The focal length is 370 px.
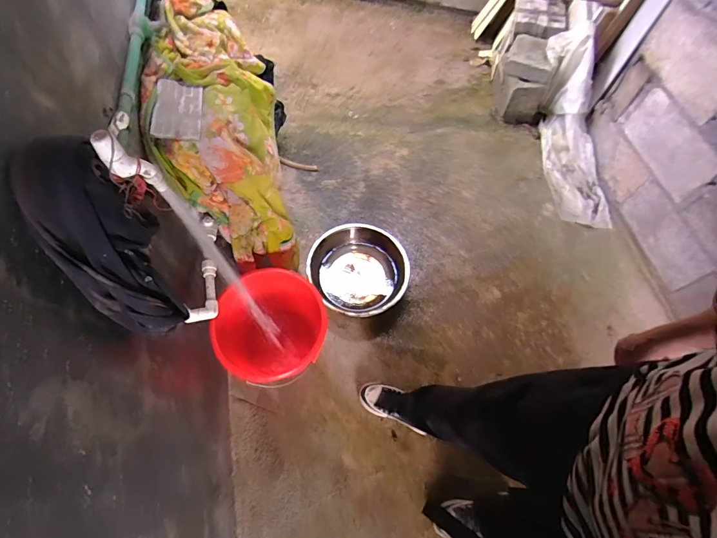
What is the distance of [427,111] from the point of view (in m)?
1.811

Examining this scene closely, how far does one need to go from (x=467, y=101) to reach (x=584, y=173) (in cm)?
65.7

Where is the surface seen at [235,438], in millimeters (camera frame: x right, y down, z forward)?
(-383, 526, 1152)

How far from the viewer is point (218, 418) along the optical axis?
1011 millimetres

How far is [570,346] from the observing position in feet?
4.232

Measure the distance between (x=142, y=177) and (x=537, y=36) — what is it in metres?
1.771

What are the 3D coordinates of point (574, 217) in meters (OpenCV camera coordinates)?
(0.866, -0.208, 1.494)

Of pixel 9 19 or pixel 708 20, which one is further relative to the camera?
pixel 708 20

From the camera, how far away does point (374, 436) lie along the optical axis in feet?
3.822

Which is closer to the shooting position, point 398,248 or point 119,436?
point 119,436

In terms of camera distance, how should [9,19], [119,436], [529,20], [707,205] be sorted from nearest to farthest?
1. [9,19]
2. [119,436]
3. [707,205]
4. [529,20]

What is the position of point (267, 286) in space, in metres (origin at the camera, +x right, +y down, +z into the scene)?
(-0.268, 0.053, 1.101)

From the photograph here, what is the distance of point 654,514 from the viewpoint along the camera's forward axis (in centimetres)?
23.0

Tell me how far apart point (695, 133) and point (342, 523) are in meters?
1.601

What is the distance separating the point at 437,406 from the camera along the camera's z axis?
2.632ft

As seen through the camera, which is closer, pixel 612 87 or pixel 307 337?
pixel 307 337

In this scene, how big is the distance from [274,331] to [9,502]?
61.7 cm

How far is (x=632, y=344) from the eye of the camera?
0.561m

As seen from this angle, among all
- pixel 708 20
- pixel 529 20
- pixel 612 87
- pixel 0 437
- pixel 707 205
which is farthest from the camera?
pixel 529 20

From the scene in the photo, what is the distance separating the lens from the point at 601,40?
4.573ft

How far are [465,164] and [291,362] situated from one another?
44.03 inches

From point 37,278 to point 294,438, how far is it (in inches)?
35.46

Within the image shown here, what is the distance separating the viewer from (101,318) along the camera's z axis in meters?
0.562
